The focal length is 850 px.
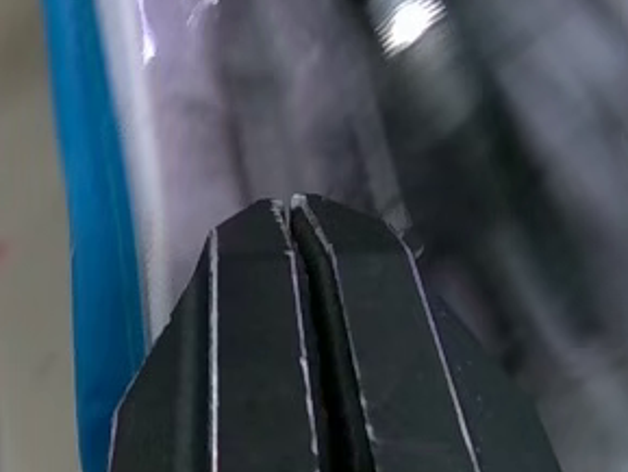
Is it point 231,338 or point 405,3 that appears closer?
point 231,338

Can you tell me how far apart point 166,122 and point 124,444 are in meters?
0.055

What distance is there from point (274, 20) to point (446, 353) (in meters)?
0.079

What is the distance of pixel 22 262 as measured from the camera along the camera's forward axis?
19.0cm

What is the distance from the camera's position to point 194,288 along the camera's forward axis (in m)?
0.071

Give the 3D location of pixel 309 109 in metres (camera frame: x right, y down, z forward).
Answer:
(-0.001, -0.019, 0.126)

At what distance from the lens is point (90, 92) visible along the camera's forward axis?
0.112 meters

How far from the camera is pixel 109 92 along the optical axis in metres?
0.110

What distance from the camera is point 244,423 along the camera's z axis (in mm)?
61

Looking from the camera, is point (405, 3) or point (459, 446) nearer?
point (459, 446)

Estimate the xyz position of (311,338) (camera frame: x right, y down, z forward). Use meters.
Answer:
(0.000, 0.008, 0.069)

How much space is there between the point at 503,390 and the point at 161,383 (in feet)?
0.083

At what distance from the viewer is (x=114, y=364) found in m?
0.100

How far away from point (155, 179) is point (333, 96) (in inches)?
1.55

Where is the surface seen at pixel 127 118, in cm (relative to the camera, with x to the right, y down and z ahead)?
(-2.4, -1.5, 10.7)

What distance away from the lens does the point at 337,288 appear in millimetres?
71

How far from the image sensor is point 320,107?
0.128m

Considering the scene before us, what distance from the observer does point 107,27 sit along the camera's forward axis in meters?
0.113

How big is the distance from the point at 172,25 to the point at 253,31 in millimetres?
15
